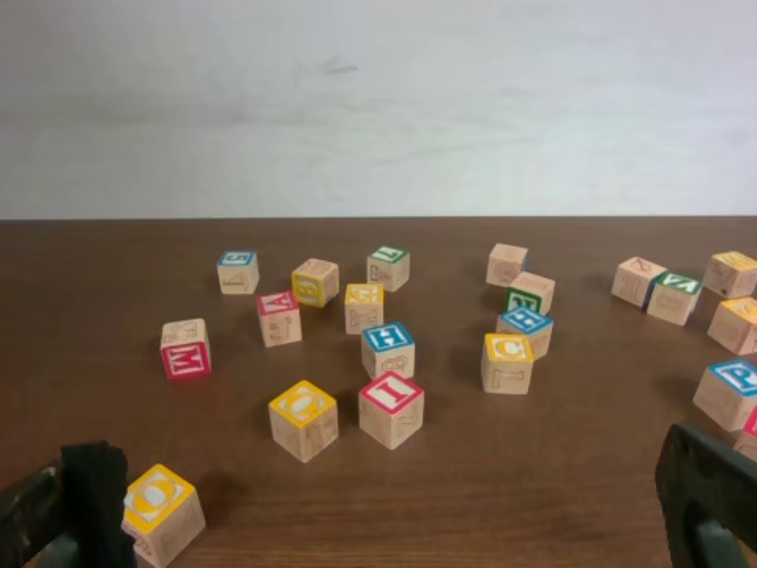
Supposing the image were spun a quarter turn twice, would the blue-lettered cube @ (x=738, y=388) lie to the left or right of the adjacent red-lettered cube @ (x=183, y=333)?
left
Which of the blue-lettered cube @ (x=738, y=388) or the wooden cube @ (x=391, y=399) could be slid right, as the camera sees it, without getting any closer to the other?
the blue-lettered cube
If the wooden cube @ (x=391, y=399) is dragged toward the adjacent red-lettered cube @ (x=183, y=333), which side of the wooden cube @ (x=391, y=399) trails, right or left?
right
